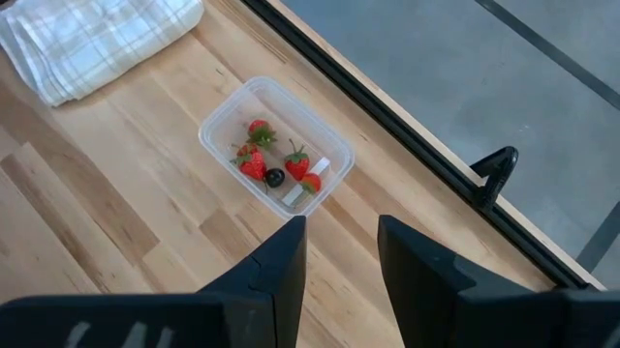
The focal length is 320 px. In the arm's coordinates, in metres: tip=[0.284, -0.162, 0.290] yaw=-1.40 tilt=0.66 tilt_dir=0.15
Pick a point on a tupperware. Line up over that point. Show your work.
Tupperware: pixel (276, 145)
Where the gripper would land: (320, 261)
Offset right in the picture ≈ -0.060 m
Offset up in the picture ≈ 0.156 m
Picture right, in the arm's axes = (cos(yaw), sin(yaw)) = (cos(-1.40), sin(-1.40)) = (0.170, -0.985)
Picture up, in the arm's axes = (-sin(yaw), cos(yaw)) = (0.985, 0.170)
Move = offset right × picture right + offset up × picture up = -0.060 × (0.170, -0.985) + 0.156 × (0.985, 0.170) = (0.143, 0.086) m
Goal = tip + move = (0.284, -0.162) + (0.143, 0.086) = (0.427, -0.076) m
Distance to move = √(0.143² + 0.086²) = 0.167 m
Lined up to begin with (within 0.02 m)? 0.167 ≥ 0.02, so no
